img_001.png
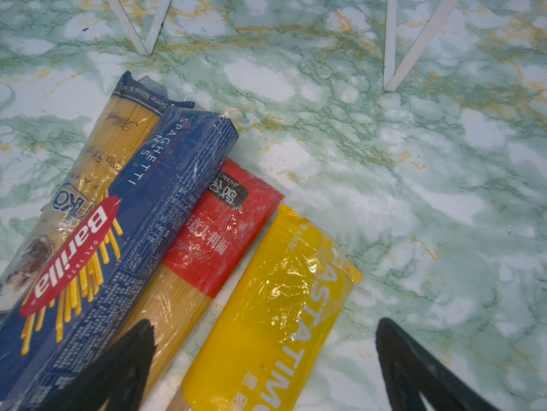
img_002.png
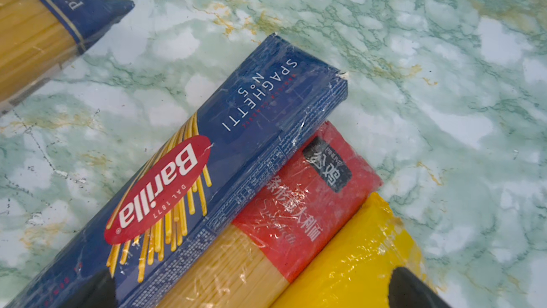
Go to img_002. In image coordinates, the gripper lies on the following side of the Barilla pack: right.
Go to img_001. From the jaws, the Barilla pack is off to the left as seen in the photo.
